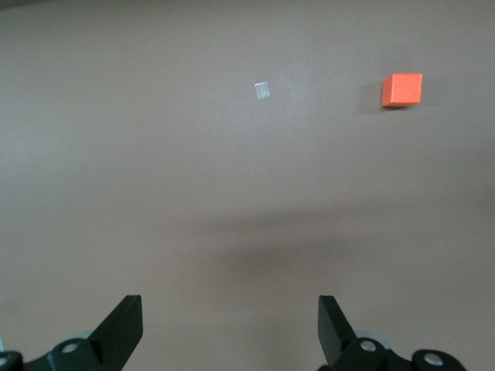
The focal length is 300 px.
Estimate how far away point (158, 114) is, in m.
0.599
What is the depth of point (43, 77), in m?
0.610
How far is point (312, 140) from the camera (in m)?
0.578
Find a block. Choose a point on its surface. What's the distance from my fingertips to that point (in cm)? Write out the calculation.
Where the fingertips would meet: at (231, 302), depth ≈ 16.4 cm
Block: at (401, 86), depth ≈ 50.1 cm
Ahead = object depth - fingertip depth = 50.1 - 16.4 = 33.7 cm
Right of the fingertips ≈ 26.5 cm
Down from the fingertips ≈ -23.4 cm
Straight-line distance = √(ahead² + right² + down²) = √(33.7² + 26.5² + (-23.4)²) = 48.8 cm
